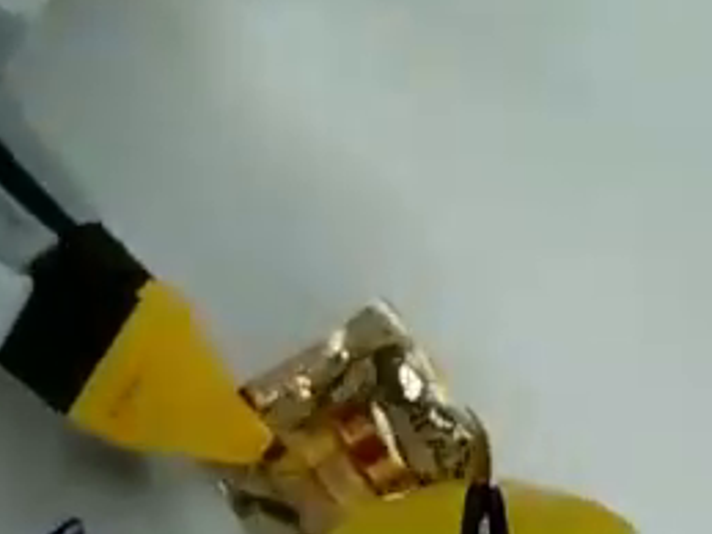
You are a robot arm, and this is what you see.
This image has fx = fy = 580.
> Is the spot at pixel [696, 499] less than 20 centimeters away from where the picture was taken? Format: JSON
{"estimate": true}
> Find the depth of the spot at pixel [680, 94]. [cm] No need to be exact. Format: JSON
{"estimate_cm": 21}
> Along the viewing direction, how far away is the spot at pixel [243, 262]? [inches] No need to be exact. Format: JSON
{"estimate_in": 7}
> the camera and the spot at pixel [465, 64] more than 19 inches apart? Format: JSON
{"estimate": false}
